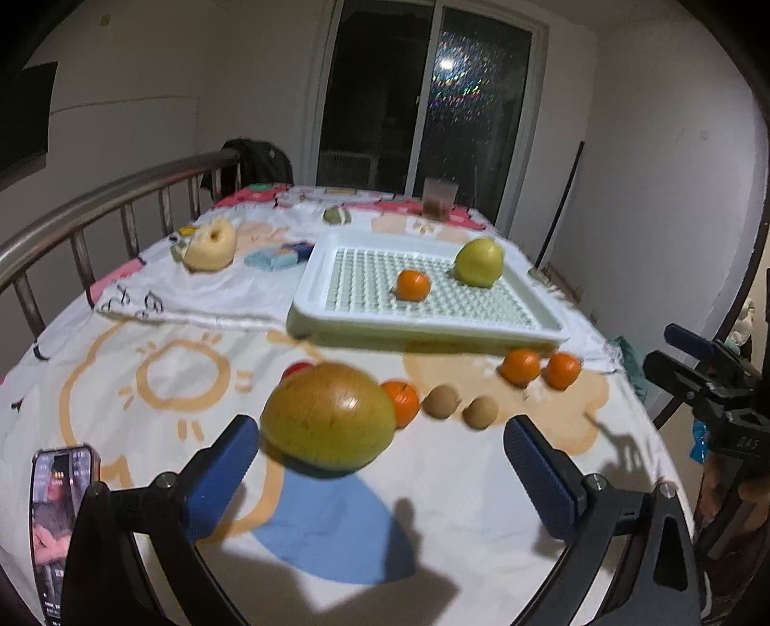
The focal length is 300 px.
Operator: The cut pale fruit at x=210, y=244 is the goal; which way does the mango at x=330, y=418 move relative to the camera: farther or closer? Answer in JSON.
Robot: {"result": "farther"}
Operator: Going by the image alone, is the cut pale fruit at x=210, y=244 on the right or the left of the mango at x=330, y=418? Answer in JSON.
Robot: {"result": "left"}
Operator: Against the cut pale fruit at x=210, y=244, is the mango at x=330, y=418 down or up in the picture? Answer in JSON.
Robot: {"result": "down"}
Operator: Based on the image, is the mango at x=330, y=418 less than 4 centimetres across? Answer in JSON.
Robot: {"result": false}
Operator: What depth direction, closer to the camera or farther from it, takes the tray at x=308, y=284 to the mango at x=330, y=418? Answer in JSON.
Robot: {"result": "closer"}
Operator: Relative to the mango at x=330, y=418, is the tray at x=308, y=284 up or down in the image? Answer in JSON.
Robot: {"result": "up"}
